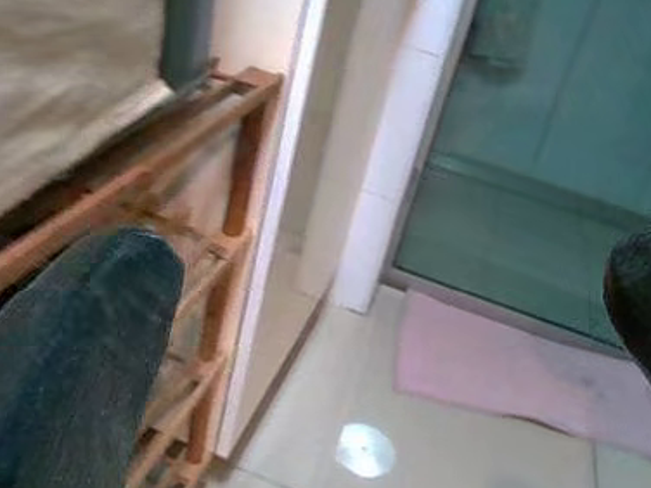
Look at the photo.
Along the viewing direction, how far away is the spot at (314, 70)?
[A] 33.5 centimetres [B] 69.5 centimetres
[B]
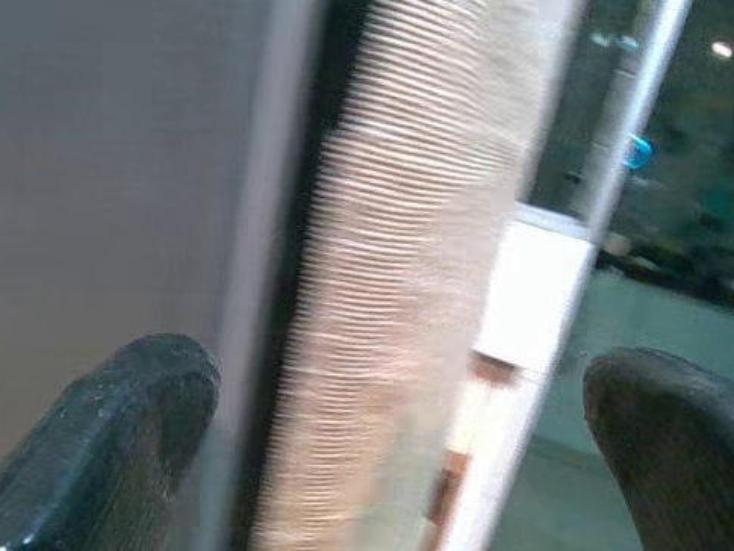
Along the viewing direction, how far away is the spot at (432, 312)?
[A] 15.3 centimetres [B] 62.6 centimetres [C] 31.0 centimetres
[A]
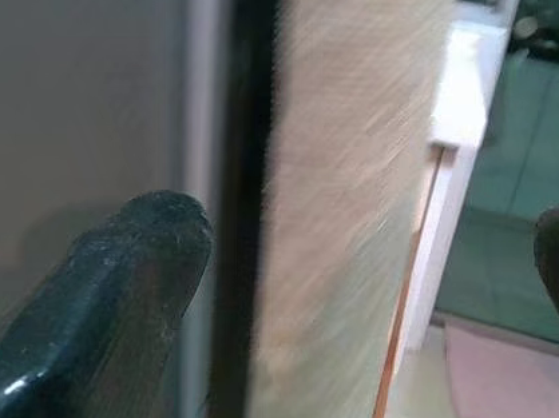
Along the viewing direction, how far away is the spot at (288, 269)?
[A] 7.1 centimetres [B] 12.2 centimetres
[B]
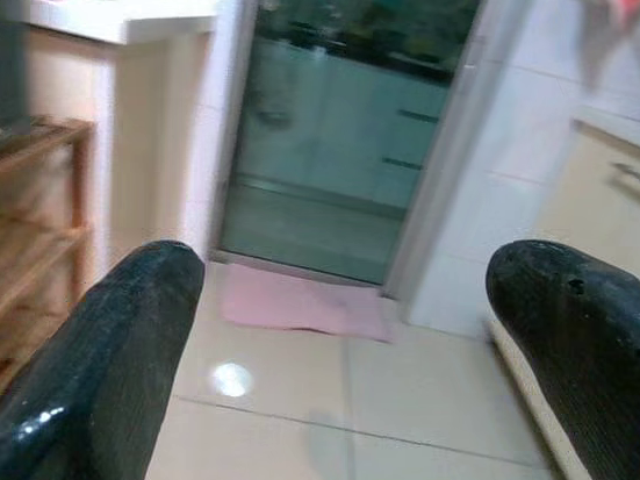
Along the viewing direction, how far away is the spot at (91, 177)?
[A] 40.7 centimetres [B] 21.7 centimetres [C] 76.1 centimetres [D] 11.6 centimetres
[C]
